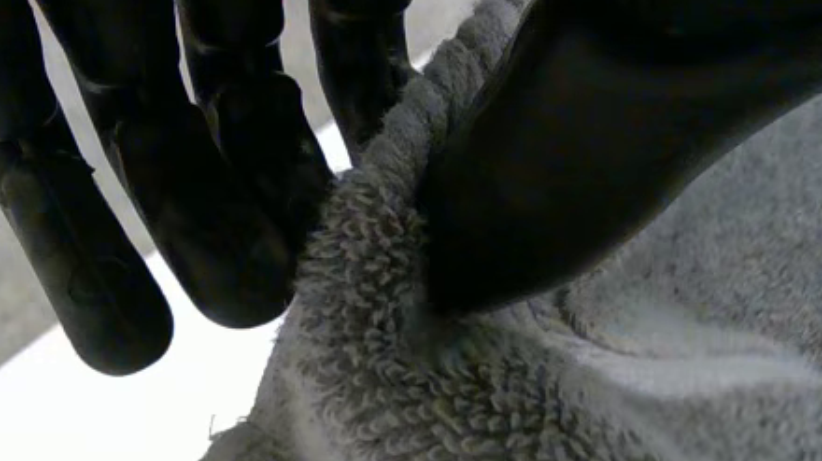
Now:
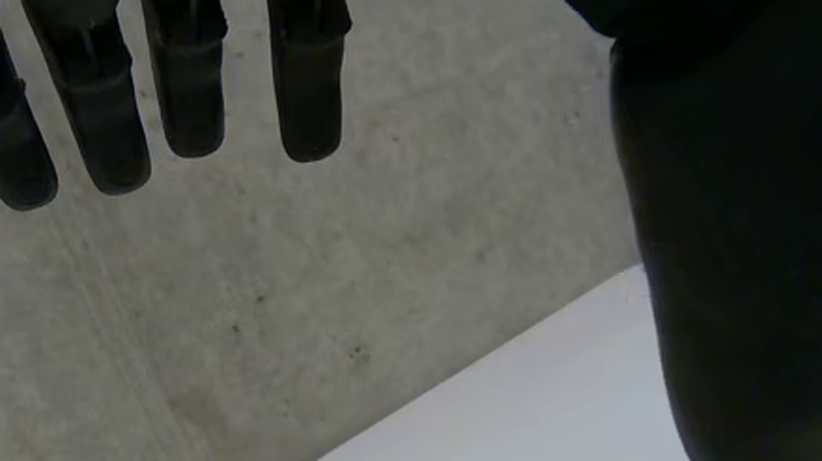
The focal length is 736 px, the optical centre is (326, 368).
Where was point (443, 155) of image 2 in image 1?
out of view
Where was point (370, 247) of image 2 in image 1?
out of view
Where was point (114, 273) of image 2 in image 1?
out of view
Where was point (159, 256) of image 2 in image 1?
out of view
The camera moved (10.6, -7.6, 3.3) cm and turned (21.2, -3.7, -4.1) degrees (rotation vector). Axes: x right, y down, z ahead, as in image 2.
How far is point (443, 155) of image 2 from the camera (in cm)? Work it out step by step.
Same point in image 1: out of view, so can't triangulate
Estimated depth ~ 82.1 cm
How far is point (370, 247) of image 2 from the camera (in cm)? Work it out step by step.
Same point in image 1: out of view, so can't triangulate
Estimated depth ~ 77.1 cm
